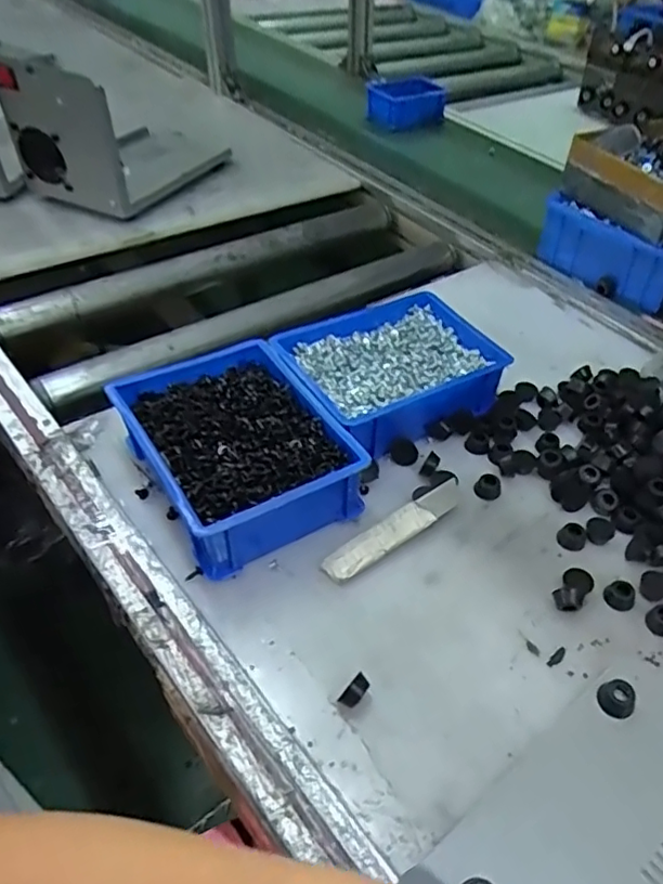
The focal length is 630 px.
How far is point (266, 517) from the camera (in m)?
0.501
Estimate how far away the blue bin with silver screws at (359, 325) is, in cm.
62.8
